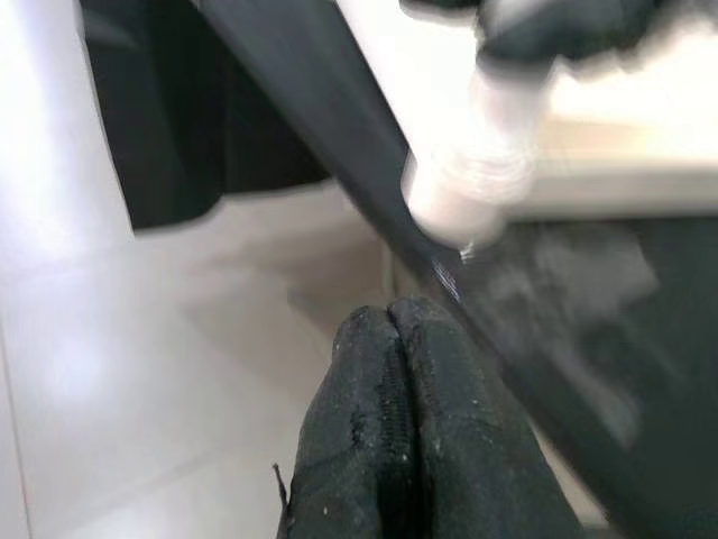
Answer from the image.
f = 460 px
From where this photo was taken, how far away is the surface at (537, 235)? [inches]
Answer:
9.6 inches.
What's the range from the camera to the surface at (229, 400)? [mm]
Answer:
775 millimetres.
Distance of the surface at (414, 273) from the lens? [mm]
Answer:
243 millimetres.
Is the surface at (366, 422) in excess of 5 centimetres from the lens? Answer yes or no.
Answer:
Yes.
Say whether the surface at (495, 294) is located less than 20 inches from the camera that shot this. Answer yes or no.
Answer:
Yes.
